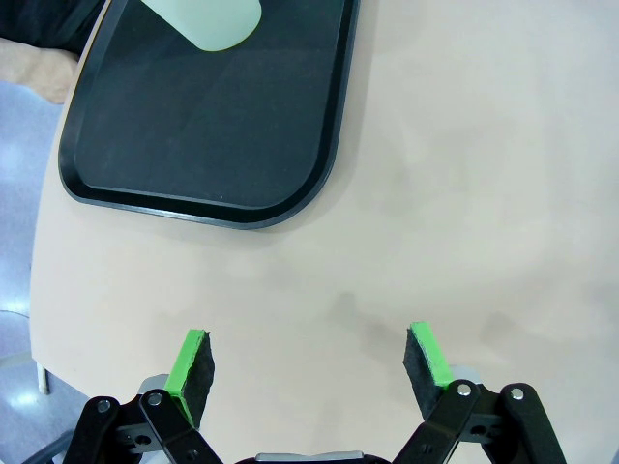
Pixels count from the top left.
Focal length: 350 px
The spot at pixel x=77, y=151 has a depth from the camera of 10.8 inches.
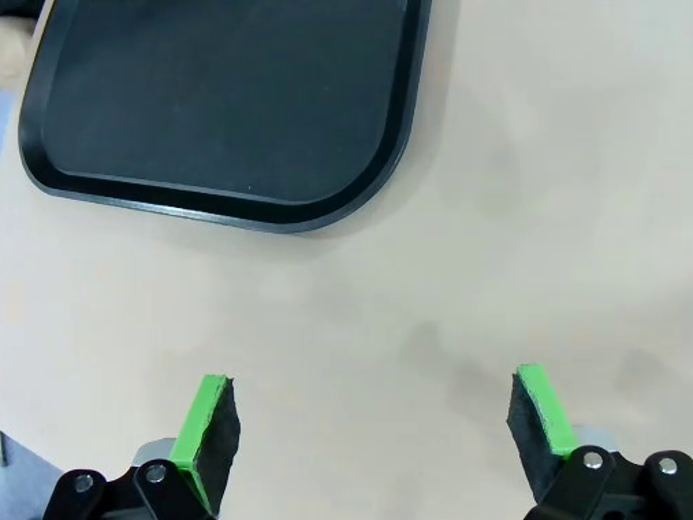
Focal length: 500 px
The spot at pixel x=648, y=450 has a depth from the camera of 7.6 inches.
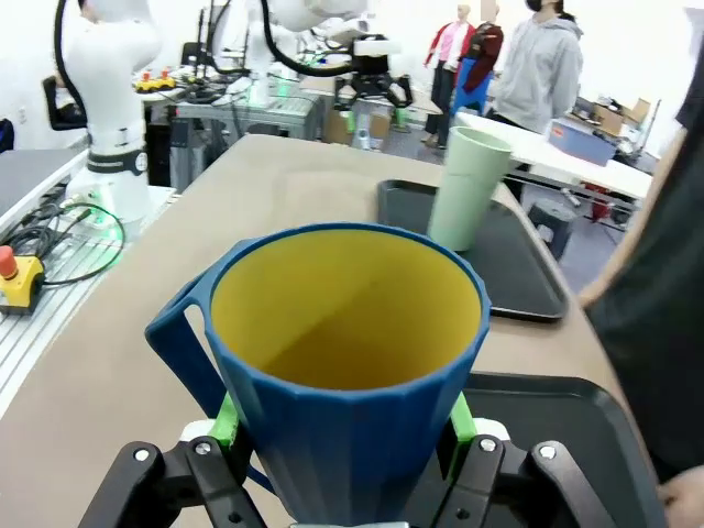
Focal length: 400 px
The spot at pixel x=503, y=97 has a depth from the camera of 66.3 inches.
